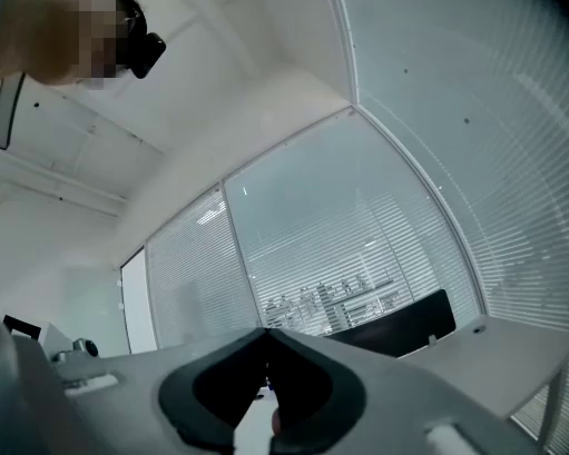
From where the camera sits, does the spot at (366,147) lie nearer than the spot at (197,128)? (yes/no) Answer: yes
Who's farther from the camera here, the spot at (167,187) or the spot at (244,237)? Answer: the spot at (167,187)
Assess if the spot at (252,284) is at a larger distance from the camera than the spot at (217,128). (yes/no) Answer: no
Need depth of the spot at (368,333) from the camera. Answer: around 67.3 centimetres
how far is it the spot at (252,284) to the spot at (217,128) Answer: around 160.6 centimetres
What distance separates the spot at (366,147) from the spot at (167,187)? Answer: around 191.2 centimetres
